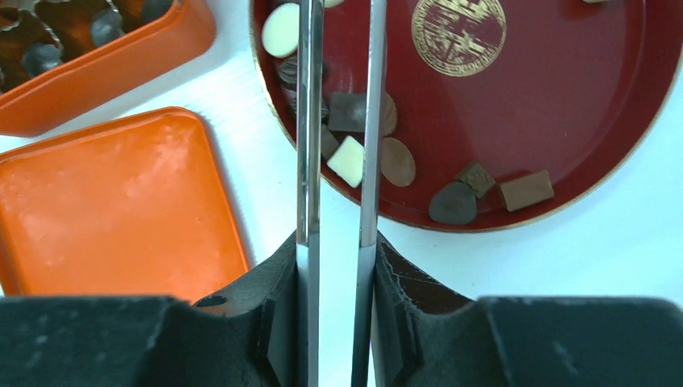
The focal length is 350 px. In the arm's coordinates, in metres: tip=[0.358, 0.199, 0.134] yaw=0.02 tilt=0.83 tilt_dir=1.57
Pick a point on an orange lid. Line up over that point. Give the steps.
Orange lid: pixel (117, 221)
Spot straight below the gripper: (333, 207)
Gap right in the picture ~ -0.169 m
Gap up in the picture ~ -0.011 m
Picture right, in the arm's axes = (cos(yaw), sin(yaw)) = (cos(0.02), sin(0.02)) = (1.000, 0.020)
Picture up, in the arm's axes = (-sin(yaw), cos(yaw)) = (-0.020, 1.000)
Move = gap right * picture right + gap up * picture up = -0.169 * (1.000, 0.020) + (-0.011) * (-0.020, 1.000) = (-0.169, -0.014) m
New position = tip + move = (0.358, 0.199) + (-0.169, -0.014) = (0.189, 0.185) m
Length of the move = sqrt((-0.169)**2 + (-0.014)**2) = 0.170 m
Lined up already (within 0.02 m)? 0.170 >= 0.02, so no
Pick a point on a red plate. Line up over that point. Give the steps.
Red plate: pixel (530, 101)
Spot straight below the gripper: (333, 207)
Gap right in the picture ~ 0.150 m
Gap up in the picture ~ 0.082 m
Picture right, in the arm's axes = (cos(yaw), sin(yaw)) = (cos(0.02), sin(0.02)) = (1.000, 0.020)
Picture up, in the arm's axes = (-sin(yaw), cos(yaw)) = (-0.020, 1.000)
Move = gap right * picture right + gap up * picture up = 0.150 * (1.000, 0.020) + 0.082 * (-0.020, 1.000) = (0.148, 0.085) m
New position = tip + move = (0.358, 0.199) + (0.148, 0.085) = (0.506, 0.284) m
Length of the move = sqrt(0.148**2 + 0.085**2) = 0.171 m
Lined up already (within 0.02 m)? 0.171 >= 0.02, so no
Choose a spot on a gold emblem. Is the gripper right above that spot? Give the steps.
Gold emblem: pixel (458, 26)
Spot straight below the gripper: (333, 207)
Gap right in the picture ~ 0.094 m
Gap up in the picture ~ 0.136 m
Picture right, in the arm's axes = (cos(yaw), sin(yaw)) = (cos(0.02), sin(0.02)) = (1.000, 0.020)
Picture up, in the arm's axes = (-sin(yaw), cos(yaw)) = (-0.020, 1.000)
Move = gap right * picture right + gap up * picture up = 0.094 * (1.000, 0.020) + 0.136 * (-0.020, 1.000) = (0.091, 0.138) m
New position = tip + move = (0.358, 0.199) + (0.091, 0.138) = (0.449, 0.337) m
Length of the move = sqrt(0.091**2 + 0.138**2) = 0.165 m
Lined up (within 0.02 m)? 0.165 >= 0.02, so no
